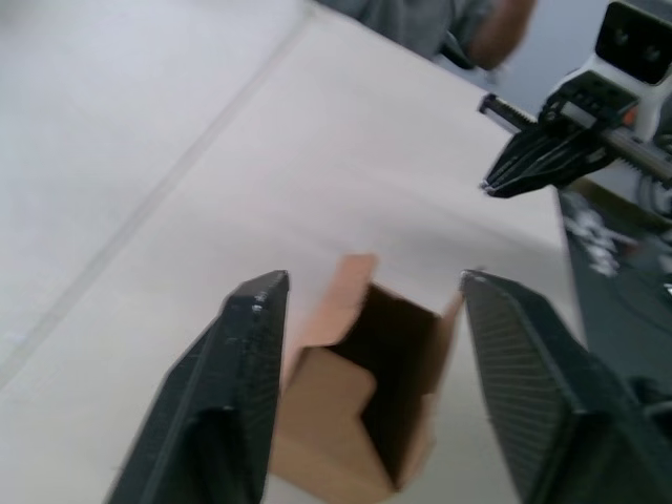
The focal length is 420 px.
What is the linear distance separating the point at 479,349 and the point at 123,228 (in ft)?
0.86

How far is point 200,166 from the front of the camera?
1.121 ft

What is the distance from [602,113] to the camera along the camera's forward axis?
0.22 m

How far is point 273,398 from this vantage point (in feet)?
0.25

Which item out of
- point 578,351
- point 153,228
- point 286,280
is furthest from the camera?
point 153,228

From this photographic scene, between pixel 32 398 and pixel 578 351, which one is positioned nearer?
pixel 578 351

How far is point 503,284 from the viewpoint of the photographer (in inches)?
3.23

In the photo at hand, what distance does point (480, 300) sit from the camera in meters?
0.09

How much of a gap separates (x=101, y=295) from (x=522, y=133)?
0.883 ft

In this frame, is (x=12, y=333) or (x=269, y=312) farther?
(x=12, y=333)

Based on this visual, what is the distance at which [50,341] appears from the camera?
22.3cm

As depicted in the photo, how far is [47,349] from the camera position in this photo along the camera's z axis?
221 millimetres

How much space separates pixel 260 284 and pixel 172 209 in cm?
25.0

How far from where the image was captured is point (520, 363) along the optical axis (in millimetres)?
69

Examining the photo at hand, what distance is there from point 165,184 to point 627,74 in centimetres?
30.8

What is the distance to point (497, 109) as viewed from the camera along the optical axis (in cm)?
27.2

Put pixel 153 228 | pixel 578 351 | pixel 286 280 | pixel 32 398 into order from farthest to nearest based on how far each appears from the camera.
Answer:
pixel 153 228
pixel 32 398
pixel 286 280
pixel 578 351

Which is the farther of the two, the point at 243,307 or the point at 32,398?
the point at 32,398

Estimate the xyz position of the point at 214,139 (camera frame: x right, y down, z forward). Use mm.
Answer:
(-109, -98, 368)

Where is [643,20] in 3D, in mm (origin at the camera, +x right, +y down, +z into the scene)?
(153, -114, 204)

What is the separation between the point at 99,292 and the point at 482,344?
238mm

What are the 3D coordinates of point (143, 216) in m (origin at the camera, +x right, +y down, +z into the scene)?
(-0.139, -0.023, 0.294)

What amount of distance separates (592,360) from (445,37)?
97.4 centimetres
